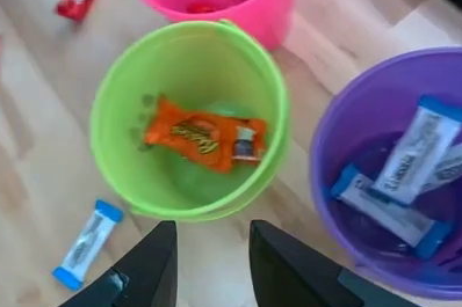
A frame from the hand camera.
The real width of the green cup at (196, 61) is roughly 14.7 cm.
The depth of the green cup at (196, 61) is 32.4 cm.
